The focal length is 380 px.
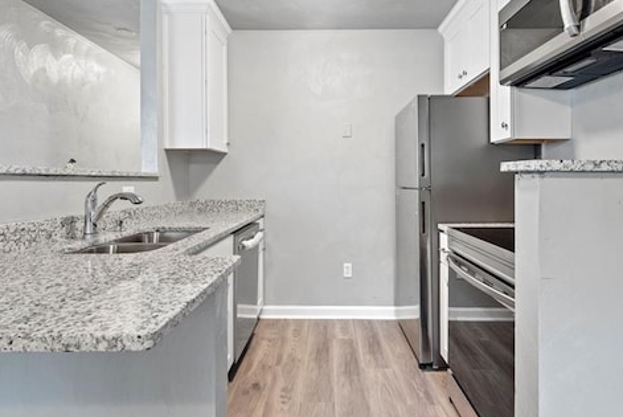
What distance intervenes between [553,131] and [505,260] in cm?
94

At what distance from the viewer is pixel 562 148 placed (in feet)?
6.39

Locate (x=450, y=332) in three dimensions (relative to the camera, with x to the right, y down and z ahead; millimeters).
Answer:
(703, 623, 1947)

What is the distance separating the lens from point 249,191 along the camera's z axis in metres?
3.14

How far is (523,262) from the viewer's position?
112 centimetres

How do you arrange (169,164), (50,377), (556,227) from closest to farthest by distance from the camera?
(50,377)
(556,227)
(169,164)

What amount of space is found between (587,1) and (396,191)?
1908mm

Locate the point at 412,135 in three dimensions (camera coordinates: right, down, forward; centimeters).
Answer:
(63, -46, 234)

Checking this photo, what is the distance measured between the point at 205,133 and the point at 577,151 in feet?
7.38

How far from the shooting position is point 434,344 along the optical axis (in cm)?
229

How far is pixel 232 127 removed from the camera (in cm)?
312

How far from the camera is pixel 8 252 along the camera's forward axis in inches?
53.5

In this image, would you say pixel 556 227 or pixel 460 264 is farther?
pixel 460 264

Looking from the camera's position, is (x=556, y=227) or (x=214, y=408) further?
(x=556, y=227)

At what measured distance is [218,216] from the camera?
8.54 ft

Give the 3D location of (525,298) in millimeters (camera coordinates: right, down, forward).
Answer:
(625, 259, 1111)

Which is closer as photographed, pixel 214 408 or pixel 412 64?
pixel 214 408

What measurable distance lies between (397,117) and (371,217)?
831mm

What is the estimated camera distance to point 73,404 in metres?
0.79

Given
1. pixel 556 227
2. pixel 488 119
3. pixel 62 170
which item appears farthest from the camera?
pixel 488 119

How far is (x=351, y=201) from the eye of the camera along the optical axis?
3107mm

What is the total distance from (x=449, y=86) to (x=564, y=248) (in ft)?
7.07

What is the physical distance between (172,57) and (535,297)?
2.60 meters
